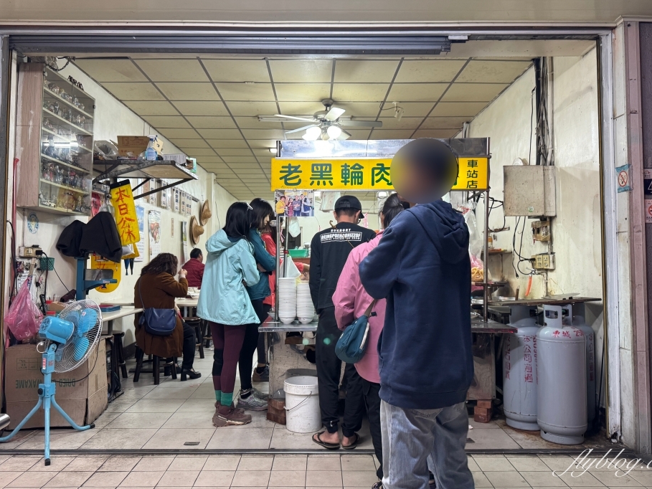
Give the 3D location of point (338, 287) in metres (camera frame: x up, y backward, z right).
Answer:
(-0.24, -2.56, 0.07)

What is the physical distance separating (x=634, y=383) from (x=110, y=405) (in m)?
4.00

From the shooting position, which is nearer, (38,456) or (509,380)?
(38,456)

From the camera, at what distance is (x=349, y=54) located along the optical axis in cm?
318

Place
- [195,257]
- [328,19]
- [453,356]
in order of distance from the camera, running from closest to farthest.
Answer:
1. [453,356]
2. [328,19]
3. [195,257]

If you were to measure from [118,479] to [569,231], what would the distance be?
3.81m

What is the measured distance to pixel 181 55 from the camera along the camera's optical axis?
3.59 metres

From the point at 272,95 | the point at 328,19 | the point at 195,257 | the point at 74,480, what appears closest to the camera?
the point at 74,480

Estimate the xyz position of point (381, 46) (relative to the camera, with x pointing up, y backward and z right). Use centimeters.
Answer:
(135, -315, 38)

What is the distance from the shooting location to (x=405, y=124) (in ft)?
21.6

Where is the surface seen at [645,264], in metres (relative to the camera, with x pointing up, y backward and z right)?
(-0.13, -3.01, 2.06)

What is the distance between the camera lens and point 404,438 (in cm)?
162

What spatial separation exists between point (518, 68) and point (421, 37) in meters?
2.10

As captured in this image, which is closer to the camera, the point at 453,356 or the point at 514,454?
the point at 453,356

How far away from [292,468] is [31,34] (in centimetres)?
336

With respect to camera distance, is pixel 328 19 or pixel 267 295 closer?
pixel 328 19

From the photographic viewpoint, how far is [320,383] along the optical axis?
10.3 feet

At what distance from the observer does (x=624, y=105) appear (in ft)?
10.2

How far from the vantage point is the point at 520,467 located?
278cm

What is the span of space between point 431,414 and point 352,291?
0.97 meters

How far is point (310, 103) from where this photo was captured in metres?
5.82

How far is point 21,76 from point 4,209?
41.8 inches

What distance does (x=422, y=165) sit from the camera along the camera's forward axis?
1.71 metres
